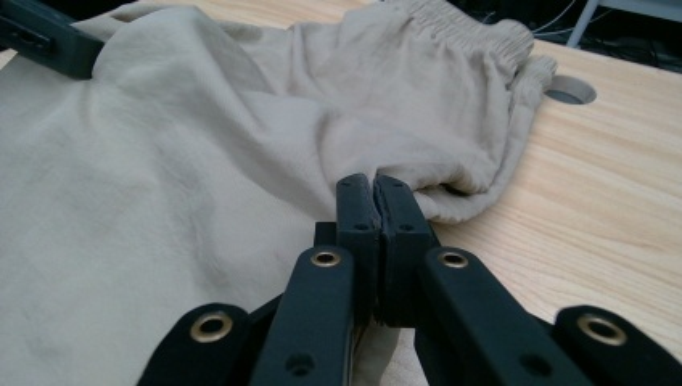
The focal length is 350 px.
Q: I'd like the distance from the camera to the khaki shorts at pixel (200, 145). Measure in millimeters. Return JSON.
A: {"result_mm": 141}
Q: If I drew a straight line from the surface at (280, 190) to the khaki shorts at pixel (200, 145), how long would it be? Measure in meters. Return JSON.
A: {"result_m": 0.044}
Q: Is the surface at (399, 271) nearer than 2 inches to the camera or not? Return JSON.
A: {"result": false}
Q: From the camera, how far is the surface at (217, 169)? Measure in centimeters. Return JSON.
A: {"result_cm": 13.2}
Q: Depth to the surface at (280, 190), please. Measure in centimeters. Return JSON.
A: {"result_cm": 12.3}
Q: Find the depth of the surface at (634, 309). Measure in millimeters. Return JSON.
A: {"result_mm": 188}
